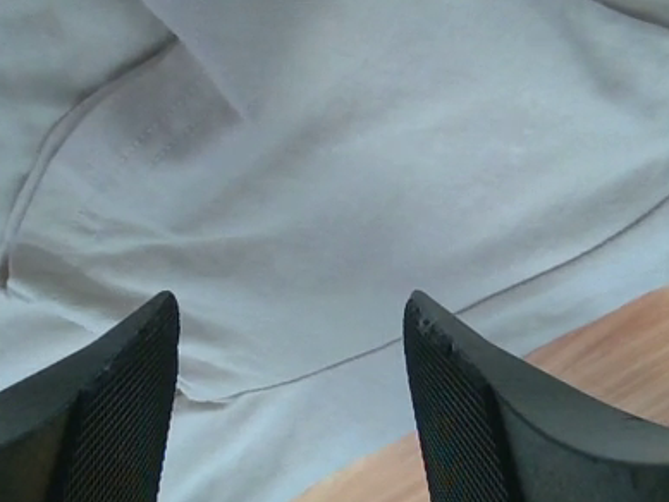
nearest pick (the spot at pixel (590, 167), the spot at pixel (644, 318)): The spot at pixel (590, 167).
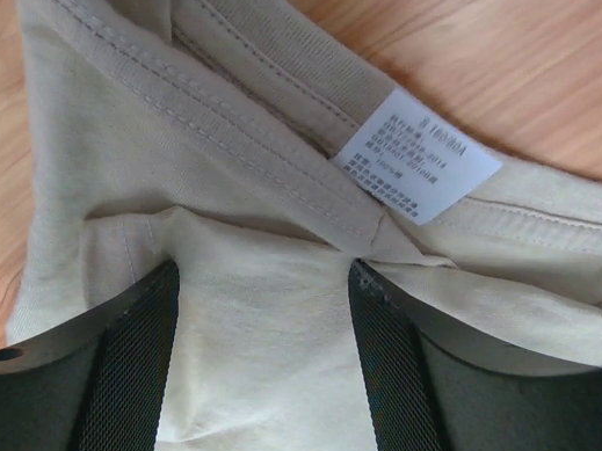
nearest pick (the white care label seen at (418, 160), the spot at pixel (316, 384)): The white care label seen at (418, 160).
